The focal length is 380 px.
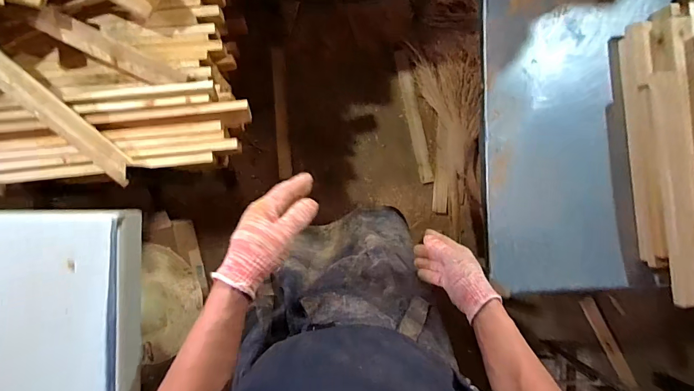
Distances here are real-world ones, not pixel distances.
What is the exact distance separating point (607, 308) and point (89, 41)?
1909 mm

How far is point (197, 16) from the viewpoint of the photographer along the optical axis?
0.824m

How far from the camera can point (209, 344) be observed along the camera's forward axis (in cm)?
42.7

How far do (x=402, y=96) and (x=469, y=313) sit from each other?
998mm

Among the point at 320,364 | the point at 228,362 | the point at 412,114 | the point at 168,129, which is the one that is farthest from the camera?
the point at 412,114

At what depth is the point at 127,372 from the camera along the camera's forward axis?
1.618ft

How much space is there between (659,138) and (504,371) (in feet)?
1.995

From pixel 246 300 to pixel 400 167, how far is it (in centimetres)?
104.6

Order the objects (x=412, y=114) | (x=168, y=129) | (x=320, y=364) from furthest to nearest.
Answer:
(x=412, y=114) → (x=168, y=129) → (x=320, y=364)

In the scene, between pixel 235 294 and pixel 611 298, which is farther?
pixel 611 298

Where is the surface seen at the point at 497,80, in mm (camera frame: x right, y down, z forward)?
(315, -240, 794)

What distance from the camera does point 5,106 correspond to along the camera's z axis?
2.482 feet

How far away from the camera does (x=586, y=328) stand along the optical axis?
59.49 inches

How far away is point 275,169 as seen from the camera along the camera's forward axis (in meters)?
1.408

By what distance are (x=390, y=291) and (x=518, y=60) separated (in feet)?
1.819

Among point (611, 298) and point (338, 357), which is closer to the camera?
point (338, 357)

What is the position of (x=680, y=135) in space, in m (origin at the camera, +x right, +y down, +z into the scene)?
(0.674, -0.122, 0.766)

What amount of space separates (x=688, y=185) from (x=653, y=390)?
123.6 cm

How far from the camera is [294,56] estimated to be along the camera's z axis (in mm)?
1388

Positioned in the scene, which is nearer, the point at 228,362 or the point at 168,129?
the point at 228,362

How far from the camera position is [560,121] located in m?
0.828

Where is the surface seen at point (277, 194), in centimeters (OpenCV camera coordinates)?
(-9.0, -0.2, 49.2)

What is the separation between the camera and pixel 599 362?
152.0cm
